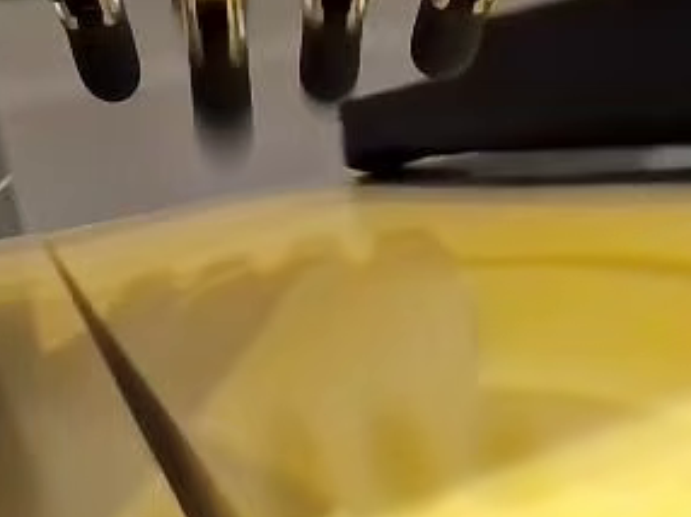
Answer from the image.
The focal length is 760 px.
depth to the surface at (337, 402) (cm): 12.8
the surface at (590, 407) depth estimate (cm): 12.0
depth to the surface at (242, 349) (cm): 15.6
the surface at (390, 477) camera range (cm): 10.6
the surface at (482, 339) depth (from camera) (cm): 14.7
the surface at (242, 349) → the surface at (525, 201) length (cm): 11.1
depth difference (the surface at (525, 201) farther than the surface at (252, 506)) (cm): 12.9
